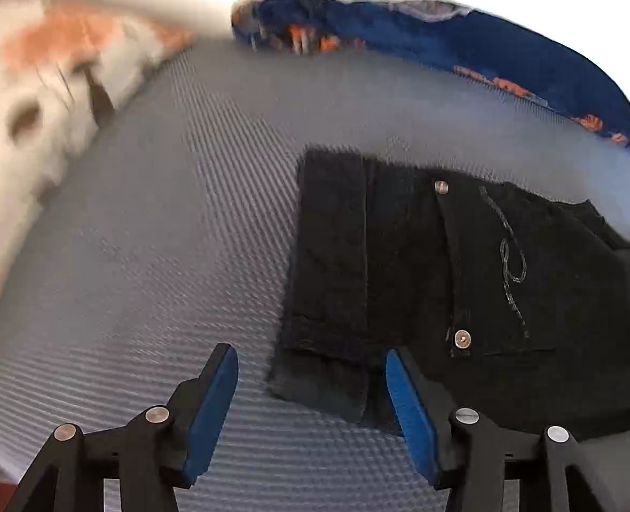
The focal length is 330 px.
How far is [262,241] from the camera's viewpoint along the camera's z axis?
0.23 meters

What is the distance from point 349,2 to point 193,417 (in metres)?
0.53

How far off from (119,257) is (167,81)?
27.6cm

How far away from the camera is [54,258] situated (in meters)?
0.21

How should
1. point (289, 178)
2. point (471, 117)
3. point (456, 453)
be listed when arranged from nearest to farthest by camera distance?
1. point (456, 453)
2. point (289, 178)
3. point (471, 117)

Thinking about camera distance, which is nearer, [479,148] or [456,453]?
[456,453]

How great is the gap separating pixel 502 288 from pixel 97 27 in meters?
0.58

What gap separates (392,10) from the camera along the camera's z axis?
349mm

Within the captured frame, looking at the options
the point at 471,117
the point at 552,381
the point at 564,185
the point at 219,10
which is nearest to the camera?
the point at 552,381

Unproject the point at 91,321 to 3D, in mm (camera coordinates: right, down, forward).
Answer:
(-158, 46, 190)

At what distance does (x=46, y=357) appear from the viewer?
0.558 feet

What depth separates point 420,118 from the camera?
13.31 inches

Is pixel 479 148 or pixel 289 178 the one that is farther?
pixel 479 148

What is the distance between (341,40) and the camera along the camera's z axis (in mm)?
389

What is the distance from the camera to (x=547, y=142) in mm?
352

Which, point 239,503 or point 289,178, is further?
point 289,178

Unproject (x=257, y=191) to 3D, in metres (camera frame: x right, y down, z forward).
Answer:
(-0.046, -0.052, 0.260)

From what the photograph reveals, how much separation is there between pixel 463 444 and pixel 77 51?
501mm

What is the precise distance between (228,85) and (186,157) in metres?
0.14

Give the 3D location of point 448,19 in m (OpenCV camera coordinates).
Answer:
(0.183, -0.323, 0.335)

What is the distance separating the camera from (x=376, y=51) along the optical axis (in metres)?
0.40

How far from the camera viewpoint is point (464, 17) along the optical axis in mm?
334

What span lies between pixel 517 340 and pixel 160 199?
0.29m
